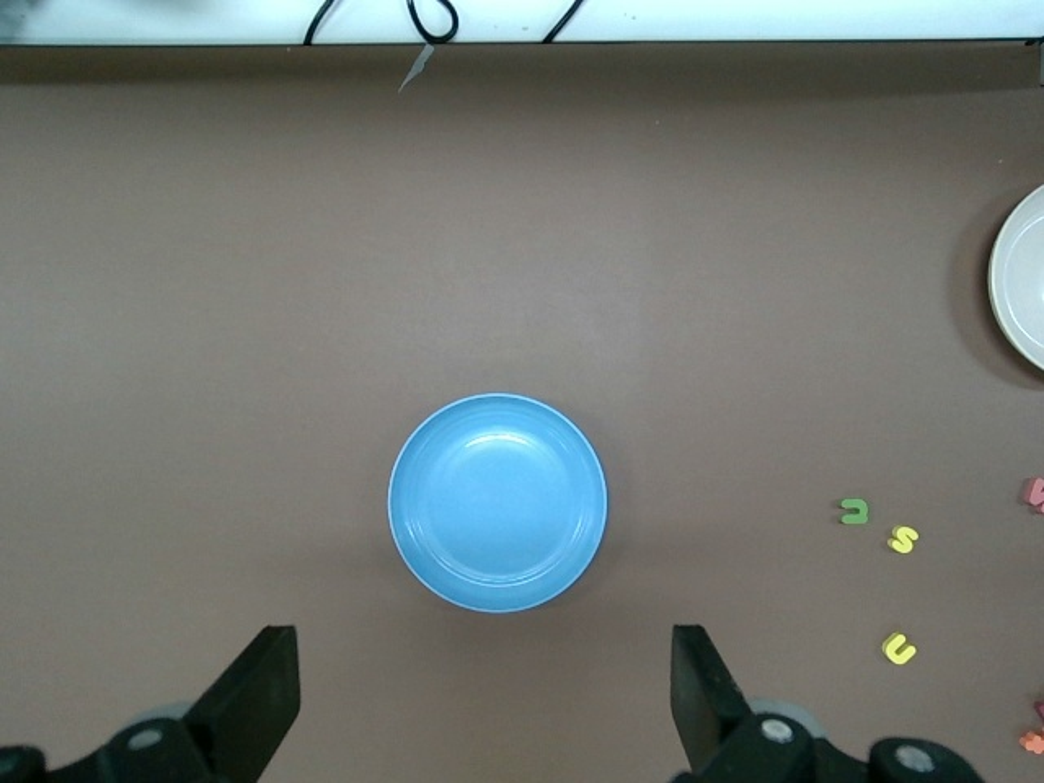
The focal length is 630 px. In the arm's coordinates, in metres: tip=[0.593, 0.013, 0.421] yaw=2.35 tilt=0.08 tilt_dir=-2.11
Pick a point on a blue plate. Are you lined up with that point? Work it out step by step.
Blue plate: at (498, 501)
Spot straight below the gripper: (526, 460)
Offset right in the picture ≈ -0.027 m
Offset up in the picture ≈ -0.037 m
Picture right, in the arm's axes = (cos(yaw), sin(yaw)) = (cos(2.35), sin(2.35)) = (-0.703, 0.711)
Picture up, in the arm's axes = (-sin(yaw), cos(yaw)) = (-0.711, -0.703)
Move = offset right * picture right + offset up * picture up = -0.027 * (-0.703, 0.711) + (-0.037) * (-0.711, -0.703) = (0.045, 0.007) m
Target = tip + move = (0.593, 0.013) + (0.045, 0.007) = (0.638, 0.020) m
Length of the move = sqrt(0.045^2 + 0.007^2) = 0.046 m
Lined up (within 0.02 m)? 0.046 >= 0.02, so no
